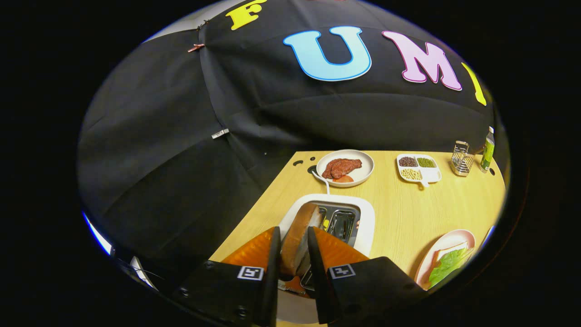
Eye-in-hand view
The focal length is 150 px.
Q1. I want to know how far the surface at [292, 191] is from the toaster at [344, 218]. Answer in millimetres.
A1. Somewhere around 327 mm.

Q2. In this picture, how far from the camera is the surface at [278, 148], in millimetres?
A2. The surface at [278, 148] sits about 775 mm away.

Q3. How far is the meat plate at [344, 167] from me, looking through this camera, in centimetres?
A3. It's roughly 48.4 cm from the lens.

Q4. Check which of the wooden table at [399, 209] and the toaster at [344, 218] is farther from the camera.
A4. The farther one is the wooden table.

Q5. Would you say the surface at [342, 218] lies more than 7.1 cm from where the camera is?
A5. yes

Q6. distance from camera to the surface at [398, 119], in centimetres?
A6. It's 46.1 cm away.

